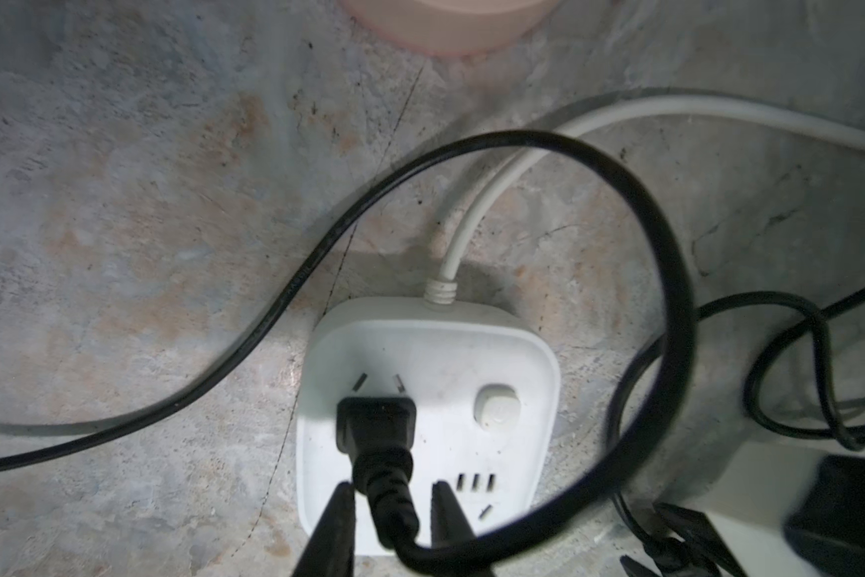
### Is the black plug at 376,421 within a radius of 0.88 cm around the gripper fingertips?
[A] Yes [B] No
[B]

